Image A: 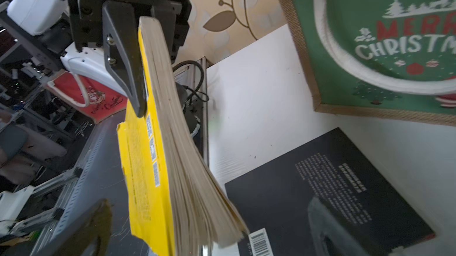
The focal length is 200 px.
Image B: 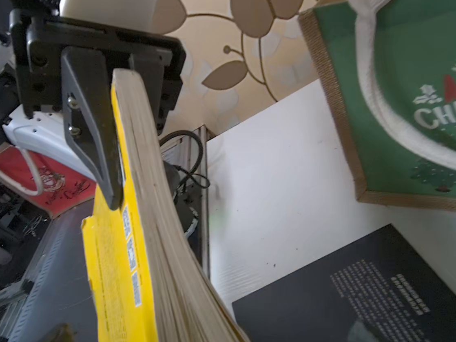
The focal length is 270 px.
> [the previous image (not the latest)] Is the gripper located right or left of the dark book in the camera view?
Left.
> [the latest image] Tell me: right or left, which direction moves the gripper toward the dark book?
Right.
